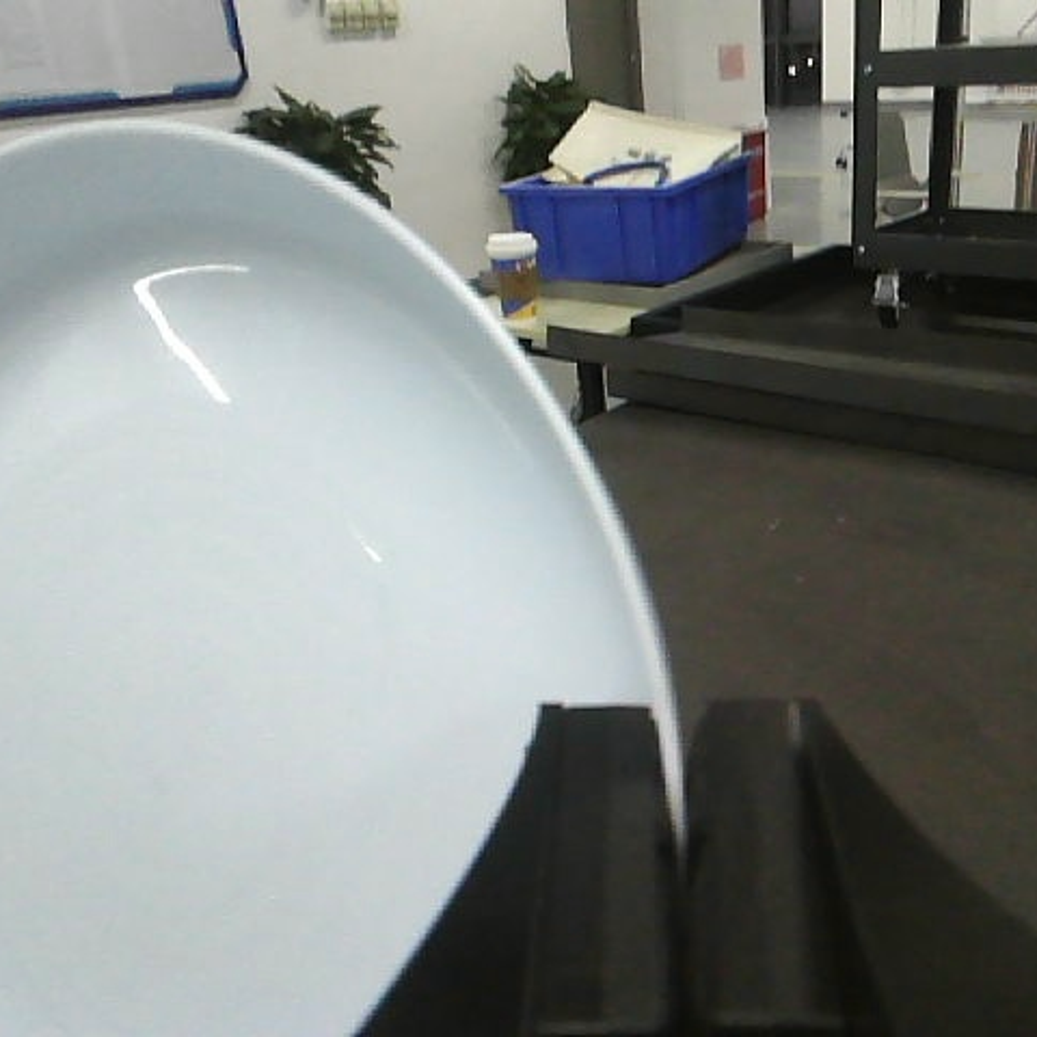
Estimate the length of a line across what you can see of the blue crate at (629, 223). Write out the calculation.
Physical size ≈ 15.0 cm
Opposite edges: (626, 190), (636, 282)
Size in pixels = √((636 - 626)² + (282 - 190)²) = 93 px
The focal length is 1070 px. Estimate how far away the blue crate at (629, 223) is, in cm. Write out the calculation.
Depth = focal length × physical size / size in pixels = 1070 × 15.0 / 93 = 172.6 cm
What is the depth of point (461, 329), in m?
0.159
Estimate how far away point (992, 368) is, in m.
1.254
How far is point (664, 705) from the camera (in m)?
0.136
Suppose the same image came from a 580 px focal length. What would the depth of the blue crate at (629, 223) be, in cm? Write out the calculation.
Depth = focal length × physical size / size in pixels = 580 × 15.0 / 93 = 93.5 cm
